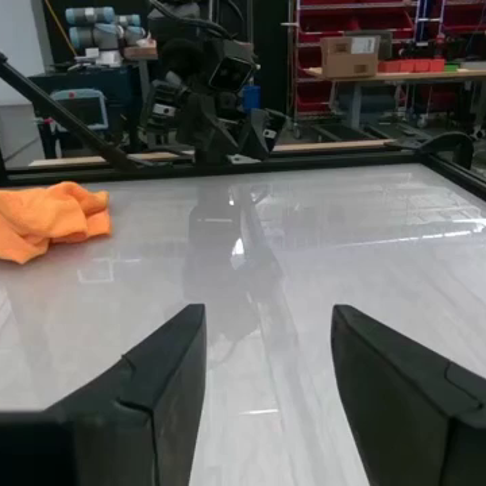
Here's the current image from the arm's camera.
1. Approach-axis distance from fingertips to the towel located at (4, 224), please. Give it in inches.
About 14.0 inches.
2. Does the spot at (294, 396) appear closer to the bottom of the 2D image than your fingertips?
Yes.
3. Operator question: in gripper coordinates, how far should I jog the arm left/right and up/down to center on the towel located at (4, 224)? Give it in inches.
Left by 10.2 inches / down by 3.6 inches.
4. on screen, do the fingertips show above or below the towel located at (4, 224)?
Below.
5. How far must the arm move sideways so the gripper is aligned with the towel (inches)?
Left by 10.2 inches.
